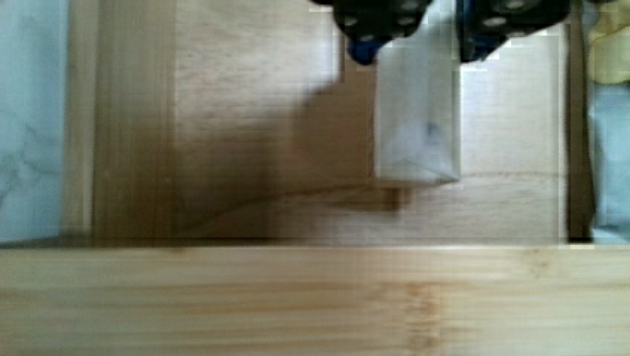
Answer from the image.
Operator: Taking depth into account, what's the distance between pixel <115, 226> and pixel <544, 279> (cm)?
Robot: around 11.9 cm
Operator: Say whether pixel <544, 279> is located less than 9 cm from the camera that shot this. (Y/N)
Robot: N
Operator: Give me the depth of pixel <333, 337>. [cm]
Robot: around 10.8 cm
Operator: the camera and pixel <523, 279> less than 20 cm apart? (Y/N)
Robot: Y
